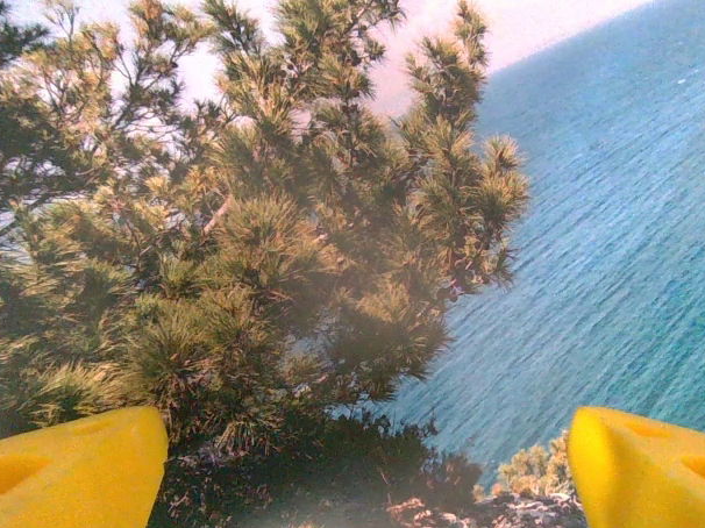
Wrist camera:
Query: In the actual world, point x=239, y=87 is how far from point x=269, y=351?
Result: 0.058 m
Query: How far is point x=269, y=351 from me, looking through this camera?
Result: 0.100 m
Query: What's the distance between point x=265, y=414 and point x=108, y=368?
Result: 0.033 m
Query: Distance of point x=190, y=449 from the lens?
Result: 0.095 m
